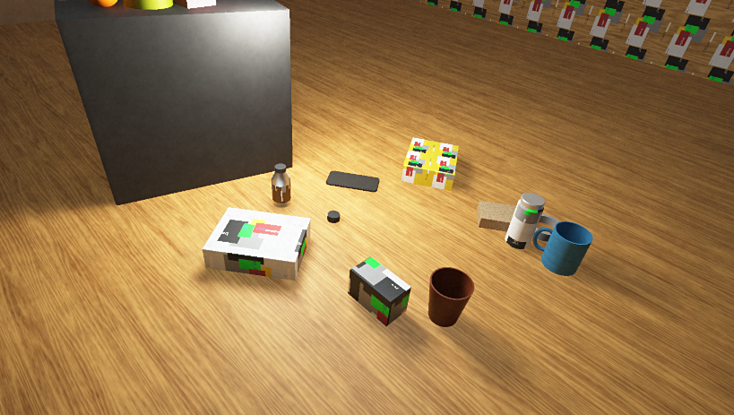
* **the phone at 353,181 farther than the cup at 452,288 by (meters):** 0.39
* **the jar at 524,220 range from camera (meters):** 1.08
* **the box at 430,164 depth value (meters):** 1.34
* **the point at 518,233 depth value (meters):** 1.11
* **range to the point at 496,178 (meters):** 1.42
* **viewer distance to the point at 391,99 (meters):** 1.90
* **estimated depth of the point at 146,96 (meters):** 1.03
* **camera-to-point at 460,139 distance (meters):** 1.63
